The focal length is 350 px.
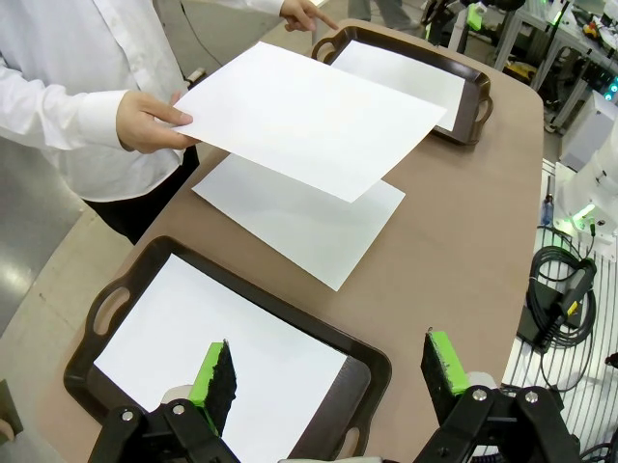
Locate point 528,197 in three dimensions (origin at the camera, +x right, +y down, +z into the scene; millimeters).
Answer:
(431, -77, 589)

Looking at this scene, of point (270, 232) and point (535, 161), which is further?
point (535, 161)

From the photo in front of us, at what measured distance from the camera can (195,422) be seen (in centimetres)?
8.6

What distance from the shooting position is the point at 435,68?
74.2 cm

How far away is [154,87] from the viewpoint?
537 mm

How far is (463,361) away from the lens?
0.45 metres

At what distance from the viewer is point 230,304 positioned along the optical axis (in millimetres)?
470

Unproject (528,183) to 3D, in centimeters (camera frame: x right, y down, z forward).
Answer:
(44.5, -10.7, 60.5)

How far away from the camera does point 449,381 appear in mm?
104

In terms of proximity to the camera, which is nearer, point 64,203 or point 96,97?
point 96,97

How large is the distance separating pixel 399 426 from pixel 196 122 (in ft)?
1.54

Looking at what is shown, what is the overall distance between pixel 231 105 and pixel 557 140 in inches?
90.50

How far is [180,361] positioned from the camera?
429 millimetres

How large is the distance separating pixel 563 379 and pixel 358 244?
543 mm

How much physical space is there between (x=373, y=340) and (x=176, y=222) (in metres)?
0.35

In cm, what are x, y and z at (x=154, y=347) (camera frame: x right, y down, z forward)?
(-21.3, 15.4, 43.5)

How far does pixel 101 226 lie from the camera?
144.2 cm

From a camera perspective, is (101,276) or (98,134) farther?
(101,276)

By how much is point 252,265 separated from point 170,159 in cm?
33.8

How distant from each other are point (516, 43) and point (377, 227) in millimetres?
2592

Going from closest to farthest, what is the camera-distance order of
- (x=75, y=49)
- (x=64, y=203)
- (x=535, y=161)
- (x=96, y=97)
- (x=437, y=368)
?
(x=437, y=368)
(x=96, y=97)
(x=75, y=49)
(x=535, y=161)
(x=64, y=203)

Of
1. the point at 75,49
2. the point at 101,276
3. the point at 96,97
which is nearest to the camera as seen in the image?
the point at 96,97

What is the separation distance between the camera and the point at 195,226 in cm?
53.2
